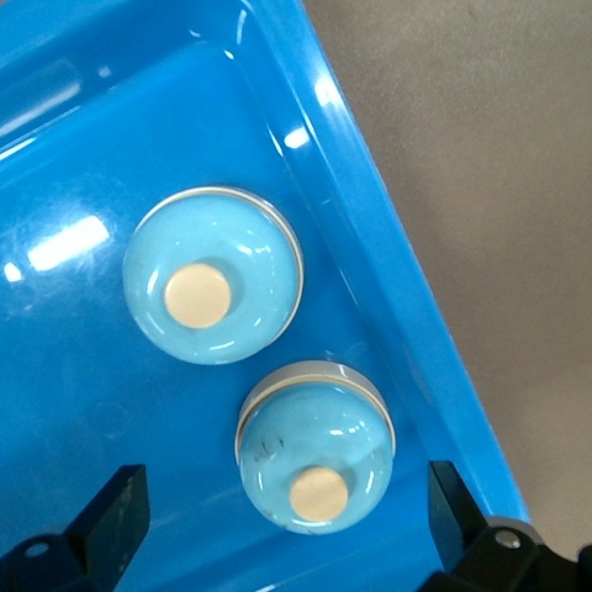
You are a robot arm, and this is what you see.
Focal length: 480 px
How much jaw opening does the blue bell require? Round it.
6 centimetres
